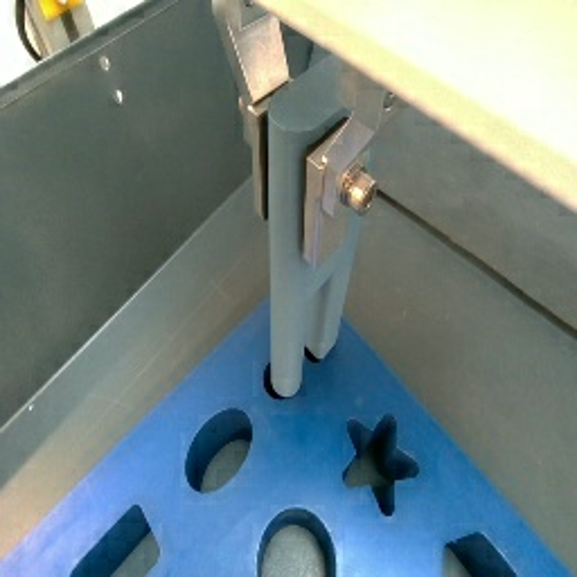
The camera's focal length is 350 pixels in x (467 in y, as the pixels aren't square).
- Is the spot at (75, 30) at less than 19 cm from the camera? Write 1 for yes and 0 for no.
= 0
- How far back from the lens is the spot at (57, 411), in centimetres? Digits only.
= 27.7
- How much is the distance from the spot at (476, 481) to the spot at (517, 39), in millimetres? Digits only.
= 202
